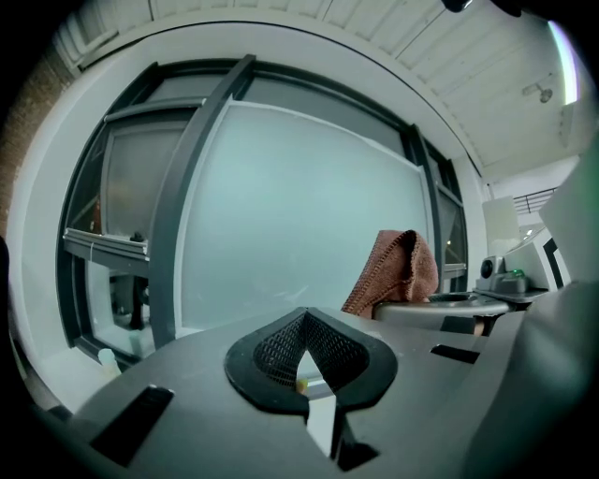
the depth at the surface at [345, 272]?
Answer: 69.0cm from the camera.
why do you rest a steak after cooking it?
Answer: Resting lets the juices settle back into the meat so fewer run out when you cut it.
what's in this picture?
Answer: A fisheye view over a grey surface with a black mesh-lined gripper piece in front, a reddish-brown cloth behind it, and a large dark-framed window with a pale panel.
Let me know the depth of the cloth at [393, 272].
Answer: Maybe 9.7cm.
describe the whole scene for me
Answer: It's a wide fisheye shot of an indoor space, with a grey plate and a black, mesh-textured V-shaped piece in the foreground. A reddish-brown cloth sits bunched up behind it, with some equipment off to the right. Dark-framed windows with a big pale panel fill the back, under a white ceiling with a bright strip light.
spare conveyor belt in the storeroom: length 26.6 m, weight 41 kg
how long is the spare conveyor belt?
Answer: 26.6 m
